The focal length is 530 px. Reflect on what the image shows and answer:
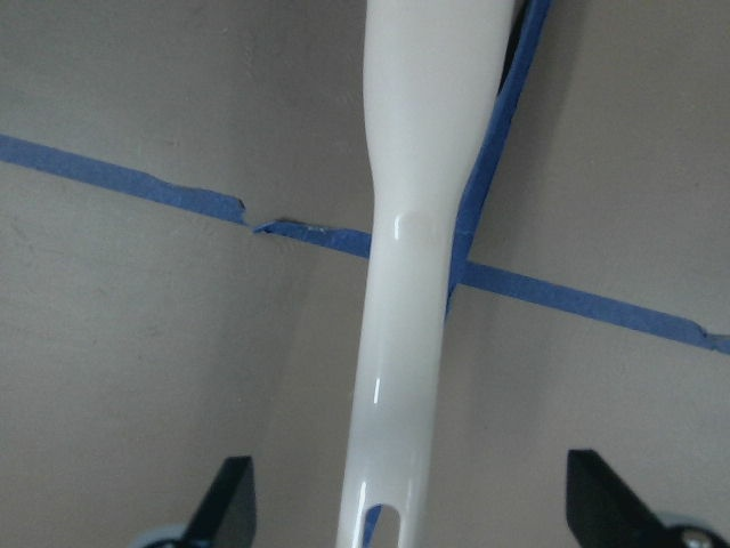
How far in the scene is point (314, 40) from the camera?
7.26 inches

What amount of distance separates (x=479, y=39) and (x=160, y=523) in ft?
0.798

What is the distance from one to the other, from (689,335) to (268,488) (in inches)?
7.48

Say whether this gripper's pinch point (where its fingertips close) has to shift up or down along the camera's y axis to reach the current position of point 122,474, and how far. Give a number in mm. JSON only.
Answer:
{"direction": "down", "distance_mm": 32}

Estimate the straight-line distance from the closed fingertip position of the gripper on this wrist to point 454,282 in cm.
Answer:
7.6

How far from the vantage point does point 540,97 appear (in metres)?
0.186

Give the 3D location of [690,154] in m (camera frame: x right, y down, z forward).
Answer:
(0.117, -0.044, 0.191)

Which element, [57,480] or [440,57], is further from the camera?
[57,480]

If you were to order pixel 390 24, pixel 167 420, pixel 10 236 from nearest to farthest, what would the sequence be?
1. pixel 390 24
2. pixel 10 236
3. pixel 167 420

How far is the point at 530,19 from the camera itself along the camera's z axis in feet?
0.586

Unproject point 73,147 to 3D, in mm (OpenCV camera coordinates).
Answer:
(-110, -48, 198)

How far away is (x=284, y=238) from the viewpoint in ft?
0.674

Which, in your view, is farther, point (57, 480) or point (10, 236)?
point (57, 480)

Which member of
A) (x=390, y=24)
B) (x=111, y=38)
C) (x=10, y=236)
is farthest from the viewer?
(x=10, y=236)

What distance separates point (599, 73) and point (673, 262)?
0.077m

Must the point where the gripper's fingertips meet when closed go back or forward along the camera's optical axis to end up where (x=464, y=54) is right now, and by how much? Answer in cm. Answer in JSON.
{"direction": "back", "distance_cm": 2.4}

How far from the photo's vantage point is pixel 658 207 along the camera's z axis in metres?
0.197

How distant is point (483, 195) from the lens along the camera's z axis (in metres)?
0.197

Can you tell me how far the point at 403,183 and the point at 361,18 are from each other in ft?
0.241

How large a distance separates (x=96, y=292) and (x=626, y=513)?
0.199 metres

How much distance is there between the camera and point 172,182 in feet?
0.658

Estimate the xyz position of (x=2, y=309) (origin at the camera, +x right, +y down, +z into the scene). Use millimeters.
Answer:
(-151, 14, 218)

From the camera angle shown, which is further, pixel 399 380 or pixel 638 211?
pixel 638 211

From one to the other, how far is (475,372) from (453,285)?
0.039 metres

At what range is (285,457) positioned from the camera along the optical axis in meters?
0.234

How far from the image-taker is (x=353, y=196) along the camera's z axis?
20.0 centimetres

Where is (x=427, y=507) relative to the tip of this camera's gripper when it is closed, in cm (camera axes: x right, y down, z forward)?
(1.5, 4.7, 7.9)
